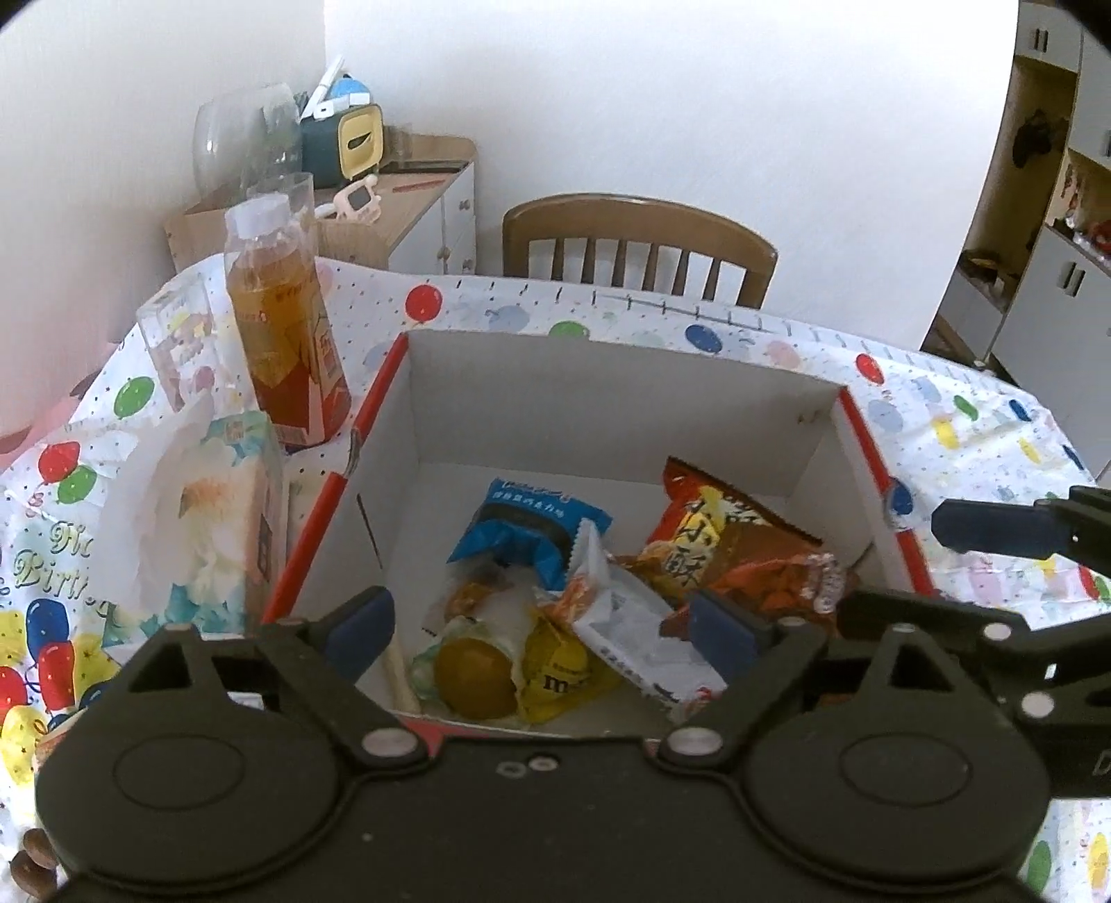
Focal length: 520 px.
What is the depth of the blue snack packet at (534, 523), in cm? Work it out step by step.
Physical size ≈ 4.5 cm
Opposite edges: (523, 564), (544, 488)
Size in pixels = √((544 - 523)² + (564 - 488)²) = 79 px
Depth = focal length × physical size / size in pixels = 520 × 4.5 / 79 = 29.6 cm
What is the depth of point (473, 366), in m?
0.300
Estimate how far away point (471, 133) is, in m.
0.929
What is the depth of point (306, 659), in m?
0.081
